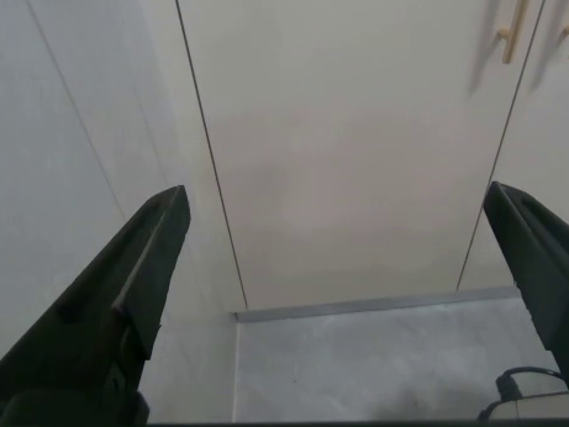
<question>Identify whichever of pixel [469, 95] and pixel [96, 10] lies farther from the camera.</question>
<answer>pixel [469, 95]</answer>
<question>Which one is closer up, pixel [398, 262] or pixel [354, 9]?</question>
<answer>pixel [354, 9]</answer>
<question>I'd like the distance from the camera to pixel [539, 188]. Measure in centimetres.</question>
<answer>56.8 centimeters</answer>
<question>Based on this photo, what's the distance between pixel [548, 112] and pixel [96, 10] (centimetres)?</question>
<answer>50.7 centimeters</answer>
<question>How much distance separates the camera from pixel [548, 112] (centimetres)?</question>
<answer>48.8 centimeters</answer>
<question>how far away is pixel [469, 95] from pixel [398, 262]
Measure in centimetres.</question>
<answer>30.3 centimeters</answer>
